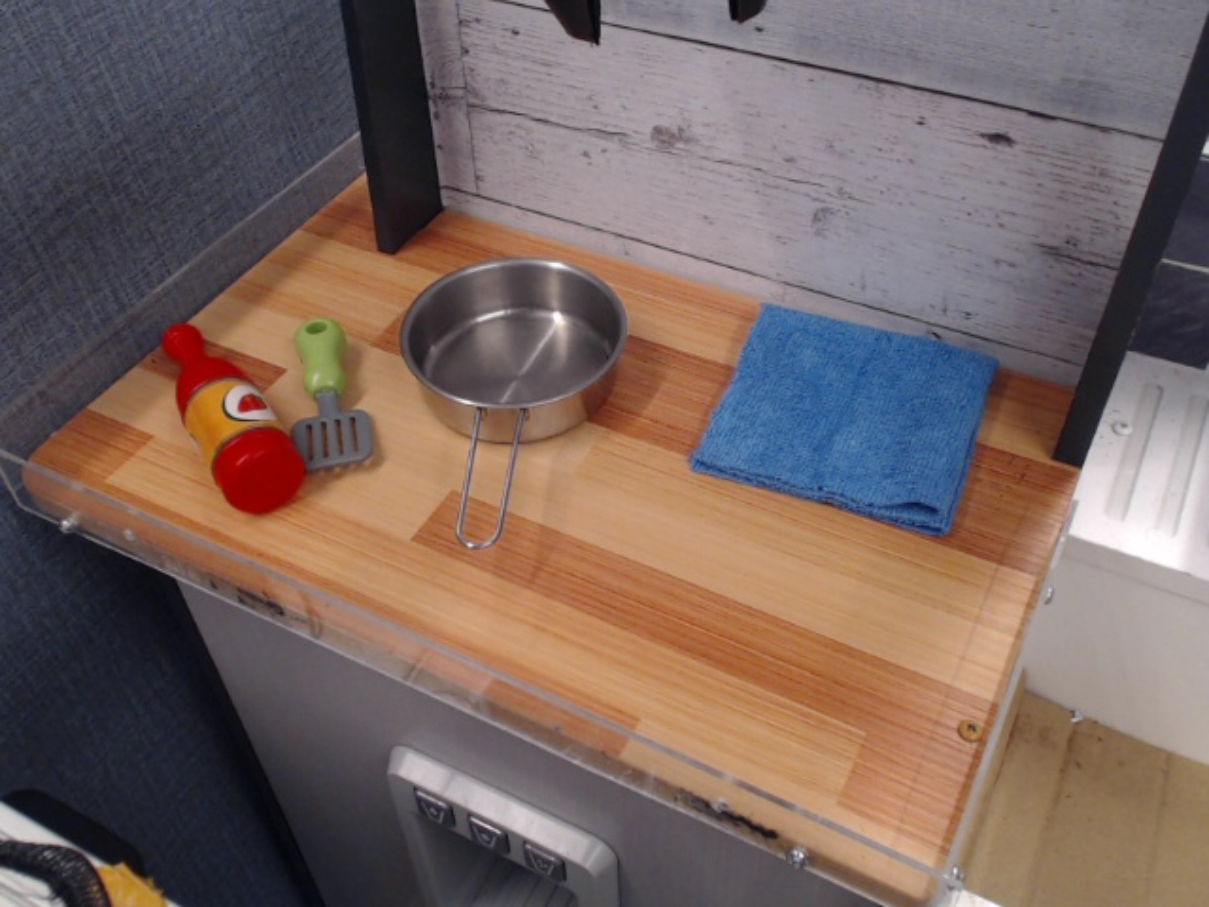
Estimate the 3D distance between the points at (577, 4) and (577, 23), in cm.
1.3
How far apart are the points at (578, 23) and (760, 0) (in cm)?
6.2
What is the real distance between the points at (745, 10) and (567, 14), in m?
0.063
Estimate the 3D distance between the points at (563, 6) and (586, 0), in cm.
0.8
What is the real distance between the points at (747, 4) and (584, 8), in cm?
5.7
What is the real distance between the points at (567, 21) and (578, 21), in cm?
0.4
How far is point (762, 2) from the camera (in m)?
0.394
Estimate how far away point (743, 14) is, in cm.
40.2
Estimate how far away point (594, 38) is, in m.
0.408
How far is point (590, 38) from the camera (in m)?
0.408
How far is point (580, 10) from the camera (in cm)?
38.6
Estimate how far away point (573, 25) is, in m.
0.396
